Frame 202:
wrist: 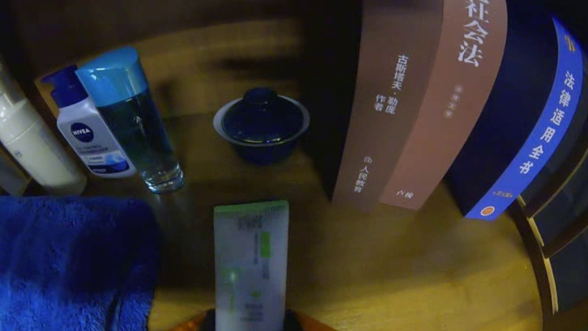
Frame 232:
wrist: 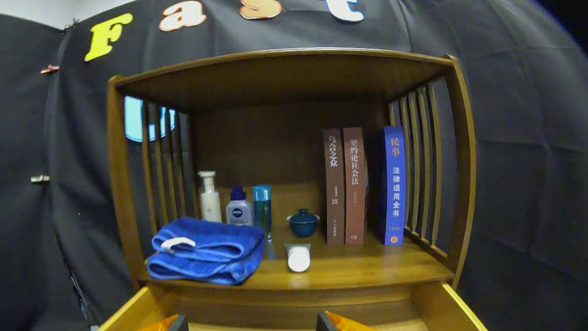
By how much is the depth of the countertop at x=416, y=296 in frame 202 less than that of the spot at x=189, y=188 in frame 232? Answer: 48.7cm
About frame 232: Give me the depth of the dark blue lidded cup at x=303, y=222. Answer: 57.1cm
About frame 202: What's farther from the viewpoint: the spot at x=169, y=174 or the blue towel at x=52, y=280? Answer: The spot at x=169, y=174
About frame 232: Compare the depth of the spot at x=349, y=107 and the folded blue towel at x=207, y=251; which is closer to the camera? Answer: The folded blue towel at x=207, y=251
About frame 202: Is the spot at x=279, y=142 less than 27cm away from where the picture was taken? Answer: Yep
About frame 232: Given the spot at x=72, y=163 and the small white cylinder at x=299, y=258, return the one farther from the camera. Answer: The spot at x=72, y=163
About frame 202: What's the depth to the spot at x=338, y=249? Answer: 17.1cm
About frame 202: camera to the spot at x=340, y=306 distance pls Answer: 14.0cm
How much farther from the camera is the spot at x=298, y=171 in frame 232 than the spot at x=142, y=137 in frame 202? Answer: 52.7cm
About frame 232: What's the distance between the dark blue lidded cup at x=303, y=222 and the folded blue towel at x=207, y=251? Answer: 24.8cm
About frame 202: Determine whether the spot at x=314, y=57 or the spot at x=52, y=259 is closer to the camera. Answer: The spot at x=52, y=259
